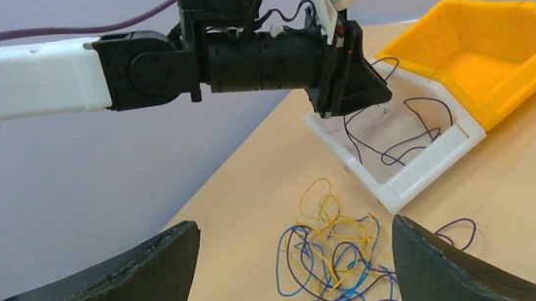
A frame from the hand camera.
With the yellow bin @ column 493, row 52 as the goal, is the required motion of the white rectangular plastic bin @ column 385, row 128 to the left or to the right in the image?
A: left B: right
B: right
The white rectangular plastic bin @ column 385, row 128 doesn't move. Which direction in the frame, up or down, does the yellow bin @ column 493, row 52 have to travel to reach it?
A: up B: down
B: down
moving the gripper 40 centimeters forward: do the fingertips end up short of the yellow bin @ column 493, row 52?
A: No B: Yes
A: No
